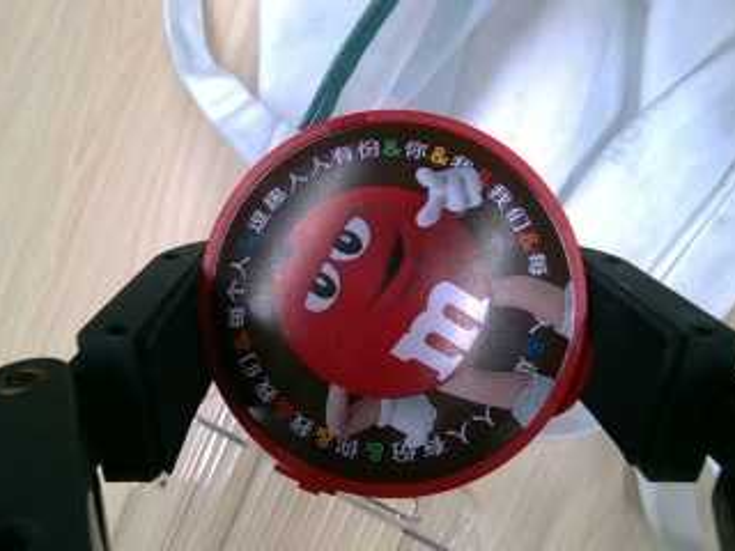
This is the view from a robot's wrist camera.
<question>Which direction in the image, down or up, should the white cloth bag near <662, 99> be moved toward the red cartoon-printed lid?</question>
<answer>down</answer>
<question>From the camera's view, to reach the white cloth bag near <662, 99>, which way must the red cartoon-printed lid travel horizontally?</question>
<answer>right</answer>
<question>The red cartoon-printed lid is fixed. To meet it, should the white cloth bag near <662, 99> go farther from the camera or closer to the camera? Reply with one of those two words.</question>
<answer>closer</answer>
